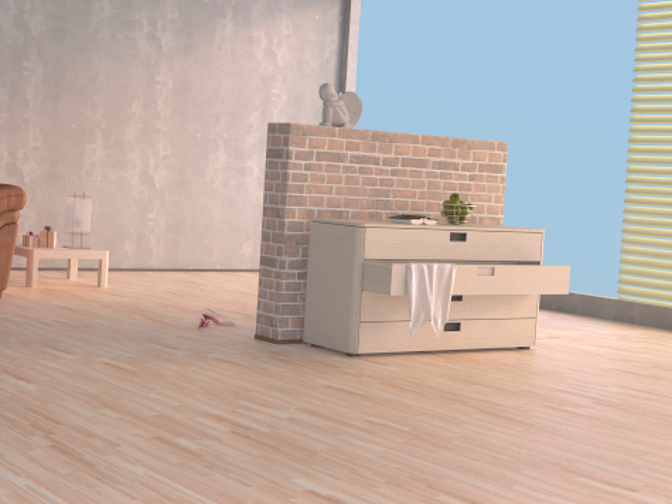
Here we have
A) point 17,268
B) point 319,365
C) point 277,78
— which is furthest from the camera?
point 277,78

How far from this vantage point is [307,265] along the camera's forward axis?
236 inches

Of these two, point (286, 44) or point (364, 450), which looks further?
point (286, 44)

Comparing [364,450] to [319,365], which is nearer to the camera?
[364,450]

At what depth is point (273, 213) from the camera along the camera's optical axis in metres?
6.05

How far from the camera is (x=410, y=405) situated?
459cm

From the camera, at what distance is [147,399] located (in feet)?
14.4

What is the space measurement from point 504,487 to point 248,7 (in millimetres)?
7125

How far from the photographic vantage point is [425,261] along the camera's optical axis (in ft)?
20.0

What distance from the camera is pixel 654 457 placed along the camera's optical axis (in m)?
3.94

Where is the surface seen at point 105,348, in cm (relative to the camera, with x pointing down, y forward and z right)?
(43, 552, -101)

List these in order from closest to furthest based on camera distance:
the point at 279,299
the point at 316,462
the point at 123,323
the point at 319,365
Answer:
1. the point at 316,462
2. the point at 319,365
3. the point at 279,299
4. the point at 123,323

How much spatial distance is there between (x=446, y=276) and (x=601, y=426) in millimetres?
1448

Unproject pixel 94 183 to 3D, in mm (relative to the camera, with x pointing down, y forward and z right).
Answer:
(-511, 9330, -1800)

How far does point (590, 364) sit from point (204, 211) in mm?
4607

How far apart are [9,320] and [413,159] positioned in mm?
2189

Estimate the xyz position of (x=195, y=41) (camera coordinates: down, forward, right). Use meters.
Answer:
(-1.63, 9.73, -1.09)

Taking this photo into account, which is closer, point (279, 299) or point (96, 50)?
point (279, 299)

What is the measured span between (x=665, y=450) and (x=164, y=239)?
6.18 m

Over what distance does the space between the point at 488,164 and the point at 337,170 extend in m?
1.00

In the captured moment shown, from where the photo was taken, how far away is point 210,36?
979 cm

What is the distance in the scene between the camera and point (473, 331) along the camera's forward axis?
20.1 ft

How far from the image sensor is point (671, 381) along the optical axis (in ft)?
18.3
